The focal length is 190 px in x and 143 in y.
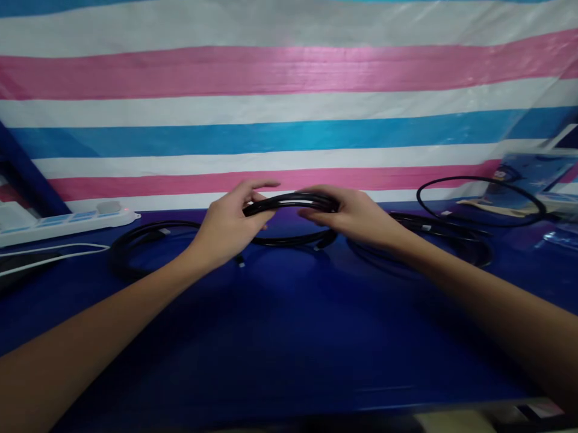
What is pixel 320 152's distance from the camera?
1.439ft

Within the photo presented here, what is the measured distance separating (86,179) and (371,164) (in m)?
0.651

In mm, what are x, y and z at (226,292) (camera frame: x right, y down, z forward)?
(-93, 150, 274)

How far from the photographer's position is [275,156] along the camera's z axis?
43.2cm

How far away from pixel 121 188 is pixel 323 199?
49.5 cm

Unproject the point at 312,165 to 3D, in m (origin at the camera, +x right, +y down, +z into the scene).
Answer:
(0.053, -0.161, 0.454)

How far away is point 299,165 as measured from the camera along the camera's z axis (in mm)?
453

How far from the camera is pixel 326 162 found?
1.474ft

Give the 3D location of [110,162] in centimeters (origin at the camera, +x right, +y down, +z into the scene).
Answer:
(-38.5, -15.6, 37.0)

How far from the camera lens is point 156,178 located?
1.389 feet

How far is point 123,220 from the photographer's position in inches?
13.63

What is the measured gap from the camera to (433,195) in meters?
0.538

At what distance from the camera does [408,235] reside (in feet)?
0.609

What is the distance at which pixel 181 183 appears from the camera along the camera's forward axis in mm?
448

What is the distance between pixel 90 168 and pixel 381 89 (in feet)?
2.057

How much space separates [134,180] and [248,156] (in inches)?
11.06
